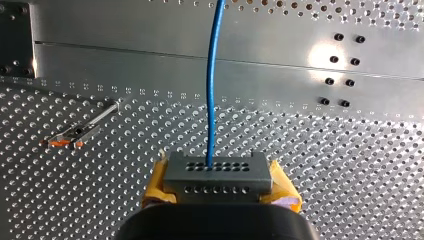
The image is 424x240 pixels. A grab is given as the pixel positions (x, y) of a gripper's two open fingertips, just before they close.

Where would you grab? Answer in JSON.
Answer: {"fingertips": [[42, 139], [106, 131]]}

